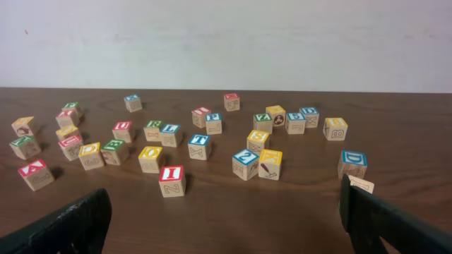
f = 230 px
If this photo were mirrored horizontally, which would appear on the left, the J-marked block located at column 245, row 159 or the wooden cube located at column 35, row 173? the J-marked block
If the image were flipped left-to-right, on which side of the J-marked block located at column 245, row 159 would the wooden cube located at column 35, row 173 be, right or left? right
